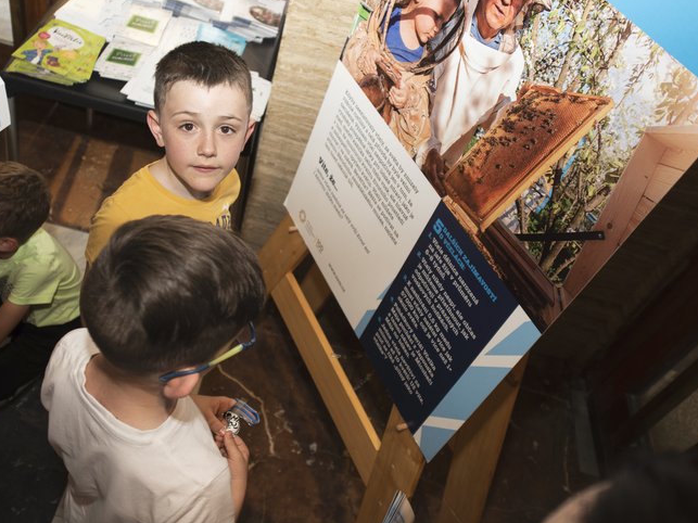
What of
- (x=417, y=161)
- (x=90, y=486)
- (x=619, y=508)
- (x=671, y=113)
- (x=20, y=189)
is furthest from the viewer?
(x=20, y=189)

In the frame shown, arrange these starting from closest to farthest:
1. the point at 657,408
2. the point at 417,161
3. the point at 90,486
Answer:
the point at 90,486, the point at 417,161, the point at 657,408

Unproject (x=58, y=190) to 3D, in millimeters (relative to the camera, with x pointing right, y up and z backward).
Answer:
(-1489, 364, -3321)

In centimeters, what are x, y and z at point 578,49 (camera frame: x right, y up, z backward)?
(44, 40, -127)

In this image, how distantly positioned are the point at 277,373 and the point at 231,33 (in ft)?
5.16

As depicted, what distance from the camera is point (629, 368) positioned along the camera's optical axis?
280 centimetres

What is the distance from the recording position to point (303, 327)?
247cm

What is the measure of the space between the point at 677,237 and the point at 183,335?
201 cm

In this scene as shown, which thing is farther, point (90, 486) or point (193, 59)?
point (193, 59)

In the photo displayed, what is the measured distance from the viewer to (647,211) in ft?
4.07

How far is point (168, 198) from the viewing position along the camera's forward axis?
1798 millimetres

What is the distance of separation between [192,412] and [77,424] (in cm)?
23

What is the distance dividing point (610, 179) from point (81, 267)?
2382 millimetres

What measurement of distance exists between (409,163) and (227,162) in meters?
0.49

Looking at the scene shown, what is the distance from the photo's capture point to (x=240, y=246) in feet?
4.00

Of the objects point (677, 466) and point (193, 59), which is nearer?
point (677, 466)

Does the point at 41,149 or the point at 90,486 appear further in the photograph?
the point at 41,149

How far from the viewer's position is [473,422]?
192cm

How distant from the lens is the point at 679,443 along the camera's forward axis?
260 centimetres

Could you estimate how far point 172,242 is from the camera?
1.13 meters

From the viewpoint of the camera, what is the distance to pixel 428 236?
5.62 feet

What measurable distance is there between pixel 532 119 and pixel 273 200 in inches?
65.2

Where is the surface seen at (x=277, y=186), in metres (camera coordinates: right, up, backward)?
(-0.31, 0.32, -2.80)
